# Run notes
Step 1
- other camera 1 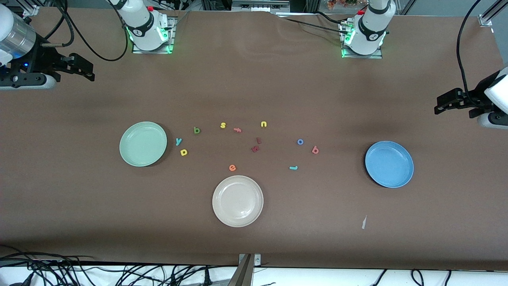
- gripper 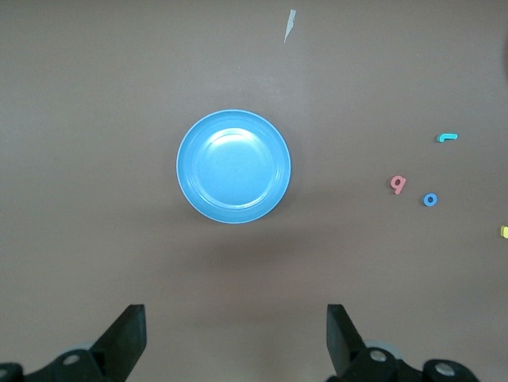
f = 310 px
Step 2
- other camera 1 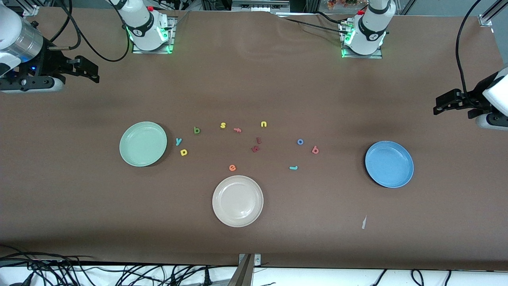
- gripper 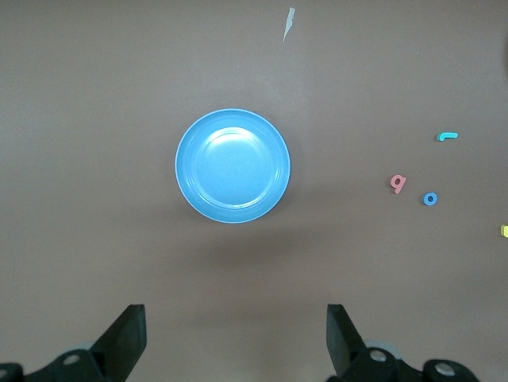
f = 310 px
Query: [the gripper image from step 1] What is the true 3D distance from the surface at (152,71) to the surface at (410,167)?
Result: 49.1 cm.
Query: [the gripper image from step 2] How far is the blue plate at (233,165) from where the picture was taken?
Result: 54.7 cm.
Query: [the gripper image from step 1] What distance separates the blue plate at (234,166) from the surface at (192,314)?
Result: 30.4 cm.
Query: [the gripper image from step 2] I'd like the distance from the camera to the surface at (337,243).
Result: 58.4 cm.
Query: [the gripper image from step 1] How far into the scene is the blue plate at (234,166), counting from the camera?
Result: 55.0 cm.
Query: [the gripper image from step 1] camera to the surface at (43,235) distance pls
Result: 56.9 cm.
